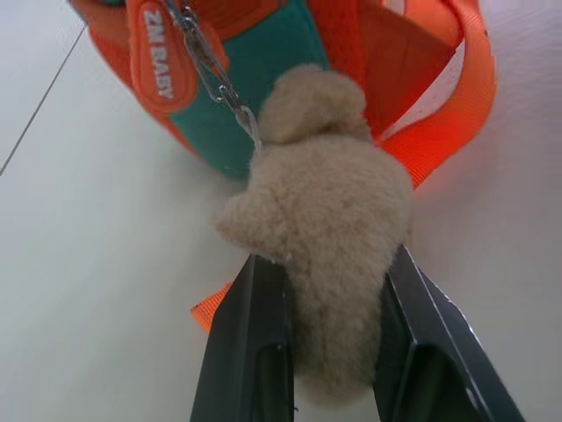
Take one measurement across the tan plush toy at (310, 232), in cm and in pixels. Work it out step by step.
Actual span ≈ 3.6 cm
Opposite edges: (222, 210), (395, 253)
Span in the image = √((395 − 222)² + (253 − 210)²) = 178 px
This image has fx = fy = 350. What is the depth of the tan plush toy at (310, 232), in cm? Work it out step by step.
Distance from the camera = focal length × actual span / span in the image = 350 × 3.6 / 178 = 7.1 cm
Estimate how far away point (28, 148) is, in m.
0.27
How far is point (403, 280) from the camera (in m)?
0.06
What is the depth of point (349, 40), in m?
0.10
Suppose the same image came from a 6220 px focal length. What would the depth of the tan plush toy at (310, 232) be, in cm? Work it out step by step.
Distance from the camera = focal length × actual span / span in the image = 6220 × 3.6 / 178 = 125.8 cm
